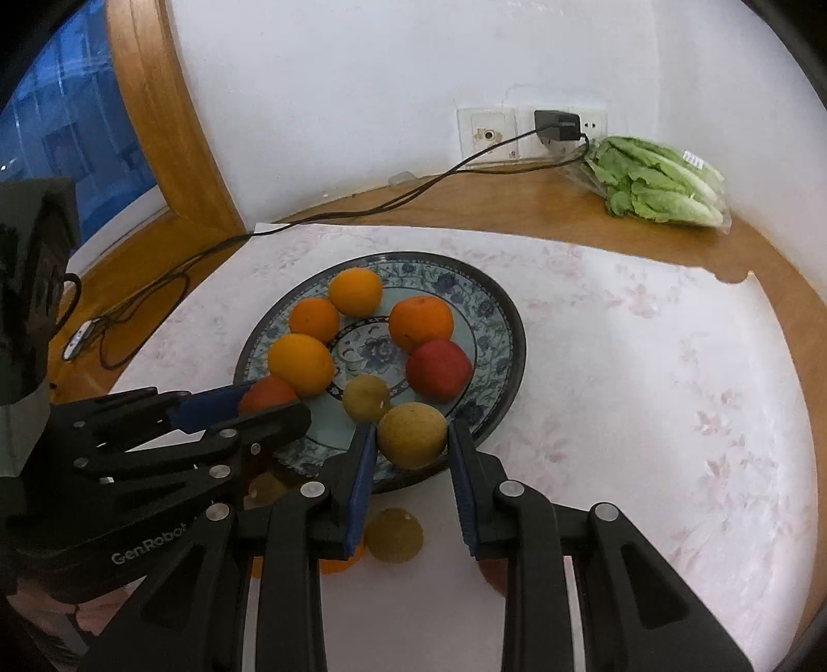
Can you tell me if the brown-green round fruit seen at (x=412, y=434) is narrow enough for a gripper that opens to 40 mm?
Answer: yes
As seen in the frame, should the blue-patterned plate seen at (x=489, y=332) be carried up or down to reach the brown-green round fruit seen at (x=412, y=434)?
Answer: down
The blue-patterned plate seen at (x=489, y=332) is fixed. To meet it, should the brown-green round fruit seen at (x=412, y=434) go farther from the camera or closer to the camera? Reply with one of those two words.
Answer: farther
